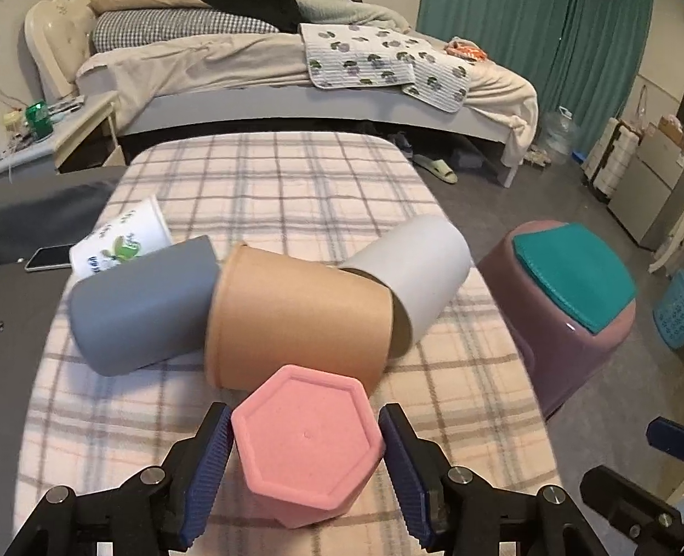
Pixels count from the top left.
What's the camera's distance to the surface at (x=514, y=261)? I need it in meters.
0.431

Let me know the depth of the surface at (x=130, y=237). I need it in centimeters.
20.7

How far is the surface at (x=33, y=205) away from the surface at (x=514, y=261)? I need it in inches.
33.4

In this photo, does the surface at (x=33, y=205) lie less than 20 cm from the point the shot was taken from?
No

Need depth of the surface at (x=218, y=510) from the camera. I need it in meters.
0.145

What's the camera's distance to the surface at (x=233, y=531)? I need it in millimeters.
138

